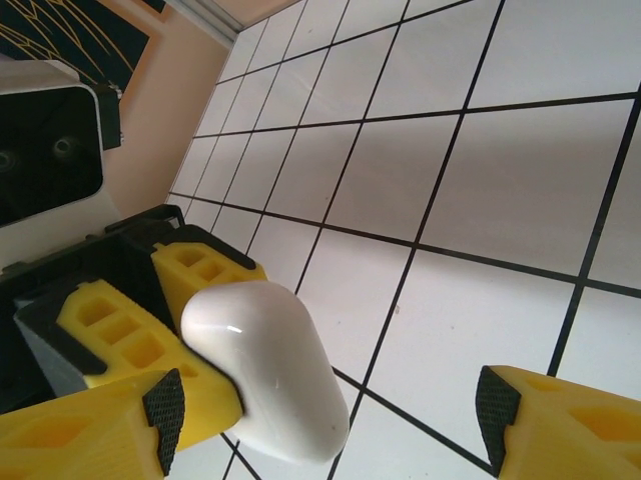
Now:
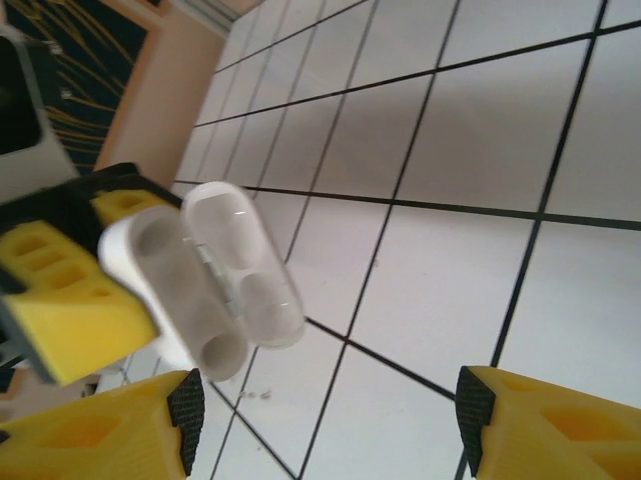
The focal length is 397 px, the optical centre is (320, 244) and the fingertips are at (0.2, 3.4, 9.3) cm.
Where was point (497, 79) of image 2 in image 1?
[532, 129]
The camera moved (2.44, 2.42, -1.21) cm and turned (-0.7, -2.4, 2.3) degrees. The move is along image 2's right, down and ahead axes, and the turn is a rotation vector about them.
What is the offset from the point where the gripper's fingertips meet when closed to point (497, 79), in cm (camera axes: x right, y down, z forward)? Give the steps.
Same point in image 1: (532, 129)
Lens distortion: small
Without the rotation = (532, 129) rotated by (0.7, 2.4, -2.3) degrees = (550, 112)
Disparity in x = 550 - 497 = 53 px
Pixels from centre = 550 - 320 = 230 px
Depth = (focal length × move right - pixels from centre × move ahead) / disparity = (397 × 2.44 - 230 × (-1.21)) / 53 = (968.68 - (-278.3)) / 53 = 1246.98 / 53 = 23.5 cm
Right of the camera ≈ 10.7 cm
Down from the camera ≈ -9.9 cm
Offset = (right, down, depth) - fingertips = (10.7, -9.9, 23.5) - (0.2, 3.4, 9.3) = (10.5, -13.3, 14.2) cm
Between the fingers? no
